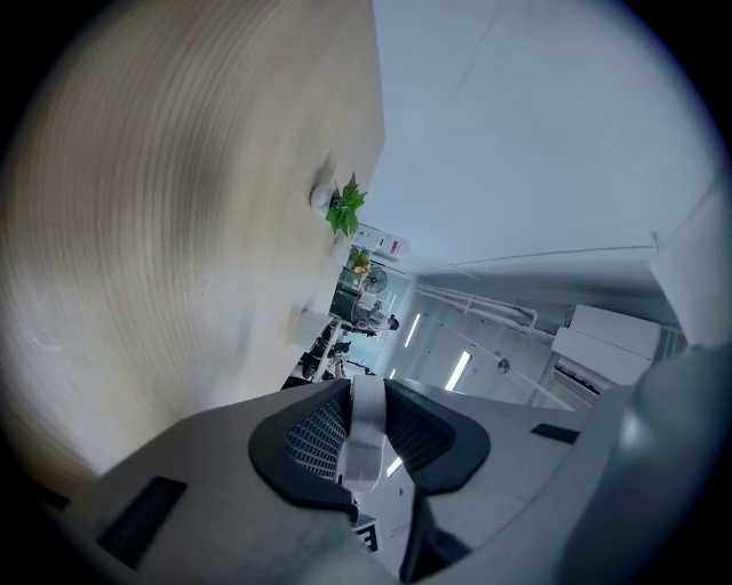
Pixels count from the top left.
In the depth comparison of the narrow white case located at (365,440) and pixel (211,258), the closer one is the narrow white case located at (365,440).
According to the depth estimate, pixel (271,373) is 0.429 metres from the camera.
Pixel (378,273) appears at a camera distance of 5.236 metres.
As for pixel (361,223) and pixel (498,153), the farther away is pixel (361,223).
